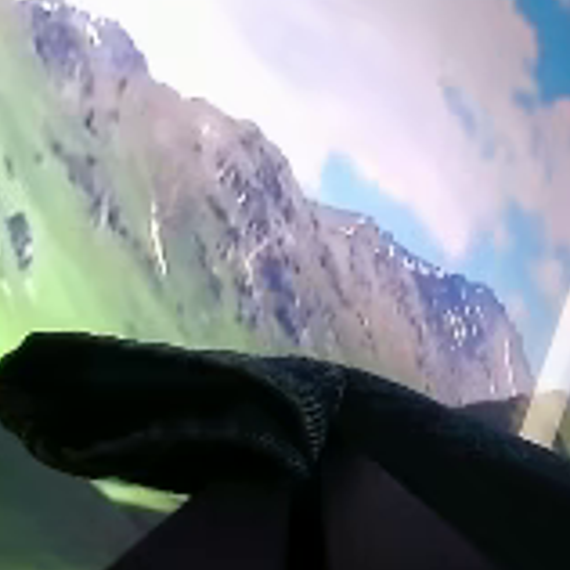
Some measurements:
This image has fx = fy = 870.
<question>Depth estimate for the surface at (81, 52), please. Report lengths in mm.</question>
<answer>366mm</answer>
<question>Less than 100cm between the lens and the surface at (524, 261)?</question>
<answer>yes</answer>
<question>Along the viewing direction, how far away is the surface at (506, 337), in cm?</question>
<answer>48.0cm</answer>
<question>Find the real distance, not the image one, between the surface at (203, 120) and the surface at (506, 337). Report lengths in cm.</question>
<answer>20.9cm</answer>
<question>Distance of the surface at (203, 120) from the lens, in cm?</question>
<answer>39.3cm</answer>
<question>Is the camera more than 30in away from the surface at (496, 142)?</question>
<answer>no</answer>
